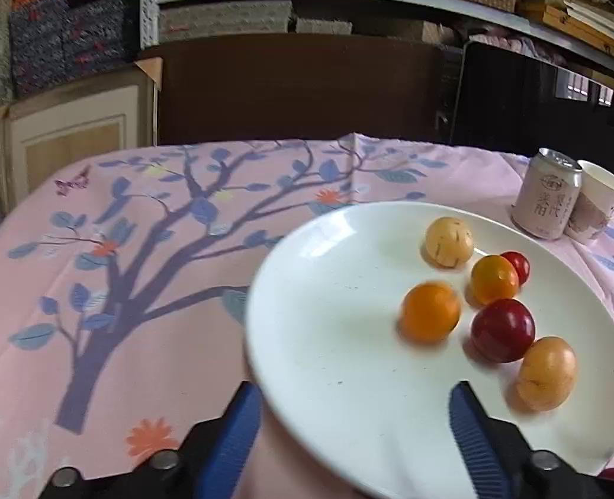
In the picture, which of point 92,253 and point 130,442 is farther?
point 92,253

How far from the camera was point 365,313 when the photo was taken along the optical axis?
0.238 metres

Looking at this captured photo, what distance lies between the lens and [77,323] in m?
0.231

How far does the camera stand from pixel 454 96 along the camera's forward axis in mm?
978

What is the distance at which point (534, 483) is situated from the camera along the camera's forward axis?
0.055m

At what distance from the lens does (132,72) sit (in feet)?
2.935

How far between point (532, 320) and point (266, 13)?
1074 mm

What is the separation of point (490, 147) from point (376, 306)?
37.74 inches

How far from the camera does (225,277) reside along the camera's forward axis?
10.56 inches

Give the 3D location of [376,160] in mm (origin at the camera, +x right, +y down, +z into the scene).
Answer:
(88, -118, 461)

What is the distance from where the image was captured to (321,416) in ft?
0.554

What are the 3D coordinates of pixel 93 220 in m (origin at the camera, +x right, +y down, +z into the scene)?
(-0.233, -0.039, 0.348)

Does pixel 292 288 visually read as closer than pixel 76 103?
Yes

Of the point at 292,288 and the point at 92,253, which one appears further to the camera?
the point at 92,253

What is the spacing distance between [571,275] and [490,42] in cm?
104.7

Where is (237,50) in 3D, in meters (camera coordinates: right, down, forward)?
(-0.211, -0.570, 0.922)

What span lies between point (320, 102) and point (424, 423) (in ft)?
3.212

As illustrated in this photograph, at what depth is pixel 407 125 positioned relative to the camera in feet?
3.394

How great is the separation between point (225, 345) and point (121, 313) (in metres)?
0.090

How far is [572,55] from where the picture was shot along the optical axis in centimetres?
94.5

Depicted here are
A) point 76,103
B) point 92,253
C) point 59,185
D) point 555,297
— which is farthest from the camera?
point 76,103

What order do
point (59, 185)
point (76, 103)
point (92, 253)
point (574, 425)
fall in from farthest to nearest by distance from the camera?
point (76, 103) → point (59, 185) → point (92, 253) → point (574, 425)

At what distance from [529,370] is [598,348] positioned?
83 mm
